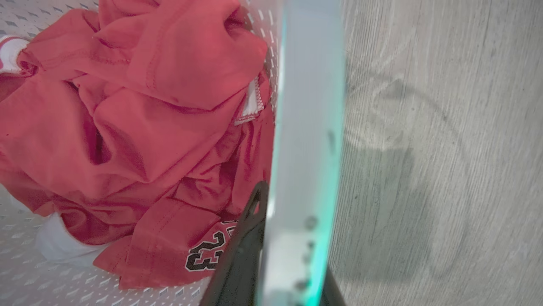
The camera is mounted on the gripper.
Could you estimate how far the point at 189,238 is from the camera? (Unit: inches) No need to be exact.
6 inches.
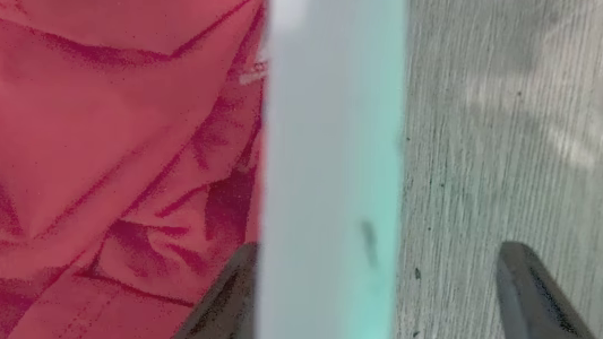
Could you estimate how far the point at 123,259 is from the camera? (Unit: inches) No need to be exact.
7 inches.
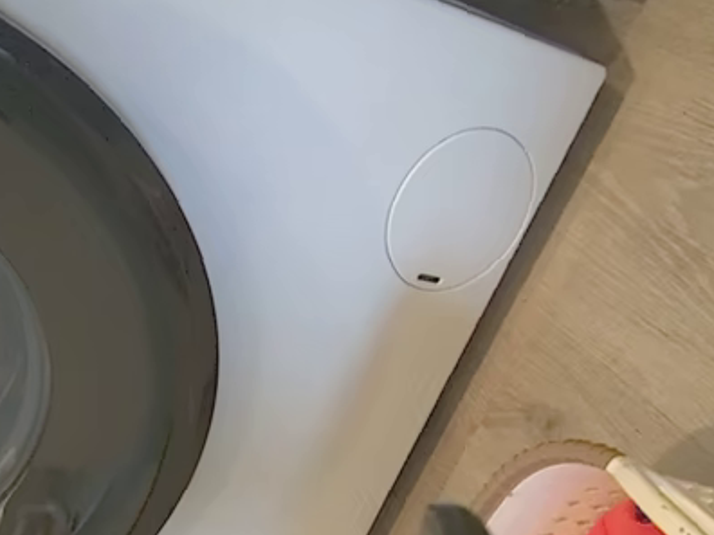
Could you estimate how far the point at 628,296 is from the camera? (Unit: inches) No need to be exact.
24 inches.
